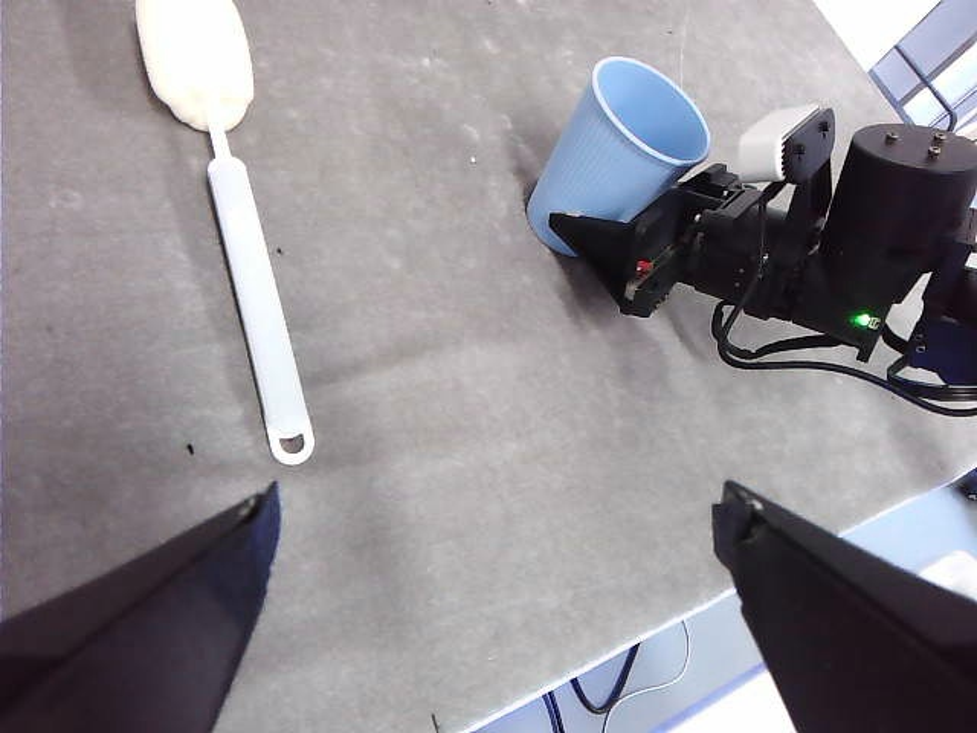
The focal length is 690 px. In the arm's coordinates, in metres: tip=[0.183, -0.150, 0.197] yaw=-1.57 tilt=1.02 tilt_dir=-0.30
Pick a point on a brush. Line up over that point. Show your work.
Brush: at (251, 289)
Where the gripper would land: (291, 681)
Error right in the image ≈ -0.051 m
Error up in the image ≈ 0.166 m
Image right, in the arm's axes = (cos(yaw), sin(yaw)) = (cos(-1.57), sin(-1.57)) = (0.001, -1.000)
Image up, in the arm's axes = (-sin(yaw), cos(yaw)) = (1.000, 0.001)
Move = error right × image right + error up × image up = -0.051 × (0.001, -1.000) + 0.166 × (1.000, 0.001) = (0.166, 0.051) m
Target = tip + move = (0.183, -0.150) + (0.166, 0.051) = (0.349, -0.099) m
Distance to move = √(0.166² + 0.051²) = 0.174 m
Lined up before moving (within 0.02 m)? 0.174 ≥ 0.02, so no
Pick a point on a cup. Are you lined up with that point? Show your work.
Cup: at (626, 139)
Where the gripper would land: (291, 681)
Error right in the image ≈ 0.105 m
Error up in the image ≈ 0.245 m
Image right, in the arm's axes = (cos(yaw), sin(yaw)) = (cos(-1.57), sin(-1.57)) = (0.001, -1.000)
Image up, in the arm's axes = (-sin(yaw), cos(yaw)) = (1.000, 0.001)
Move = error right × image right + error up × image up = 0.105 × (0.001, -1.000) + 0.245 × (1.000, 0.001) = (0.245, -0.105) m
Target = tip + move = (0.183, -0.150) + (0.245, -0.105) = (0.428, -0.255) m
Distance to move = √(0.245² + (-0.105)²) = 0.267 m
Lined up (within 0.02 m)? 0.267 ≥ 0.02, so no
